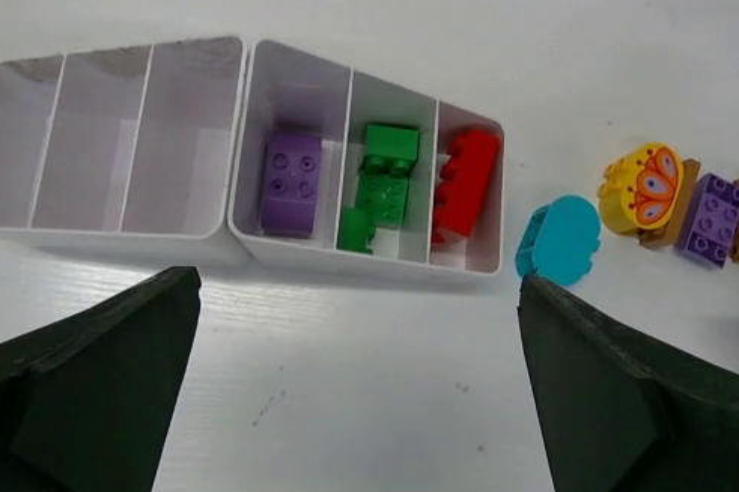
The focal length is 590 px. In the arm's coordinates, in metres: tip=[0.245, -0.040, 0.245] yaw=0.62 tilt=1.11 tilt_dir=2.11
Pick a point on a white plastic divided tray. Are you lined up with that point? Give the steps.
White plastic divided tray: pixel (106, 152)
Spot straight below the gripper: (313, 325)
Error right in the picture ~ -0.132 m
Error up in the picture ~ 0.101 m
Picture right, in the arm's axes = (cos(yaw), sin(yaw)) = (cos(0.62), sin(0.62)) = (0.814, 0.581)
Picture up, in the arm's axes = (-sin(yaw), cos(yaw)) = (-0.581, 0.814)
Move = error right * picture right + error up * picture up = -0.132 * (0.814, 0.581) + 0.101 * (-0.581, 0.814) = (-0.166, 0.006) m
Target = tip + move = (0.245, -0.040) + (-0.166, 0.006) = (0.079, -0.034) m
Length of the move = sqrt((-0.166)**2 + 0.006**2) = 0.166 m
Lined up (within 0.02 m)? 0.166 >= 0.02, so no
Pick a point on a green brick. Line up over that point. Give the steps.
Green brick: pixel (381, 194)
Spot straight below the gripper: (313, 325)
Error right in the picture ~ 0.040 m
Error up in the picture ~ 0.081 m
Picture right, in the arm's axes = (cos(yaw), sin(yaw)) = (cos(0.62), sin(0.62)) = (0.814, 0.581)
Picture up, in the arm's axes = (-sin(yaw), cos(yaw)) = (-0.581, 0.814)
Move = error right * picture right + error up * picture up = 0.040 * (0.814, 0.581) + 0.081 * (-0.581, 0.814) = (-0.015, 0.089) m
Target = tip + move = (0.245, -0.040) + (-0.015, 0.089) = (0.230, 0.049) m
Length of the move = sqrt((-0.015)**2 + 0.089**2) = 0.090 m
Lined up before the move (within 0.02 m)? 0.090 >= 0.02, so no
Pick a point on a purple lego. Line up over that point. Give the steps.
Purple lego: pixel (715, 209)
Spot straight below the gripper: (313, 325)
Error right in the picture ~ 0.279 m
Error up in the picture ~ 0.081 m
Picture right, in the arm's axes = (cos(yaw), sin(yaw)) = (cos(0.62), sin(0.62)) = (0.814, 0.581)
Picture up, in the arm's axes = (-sin(yaw), cos(yaw)) = (-0.581, 0.814)
Move = error right * picture right + error up * picture up = 0.279 * (0.814, 0.581) + 0.081 * (-0.581, 0.814) = (0.180, 0.228) m
Target = tip + move = (0.245, -0.040) + (0.180, 0.228) = (0.425, 0.188) m
Length of the move = sqrt(0.180**2 + 0.228**2) = 0.290 m
Lined up before the move (within 0.02 m)? 0.290 >= 0.02, so no
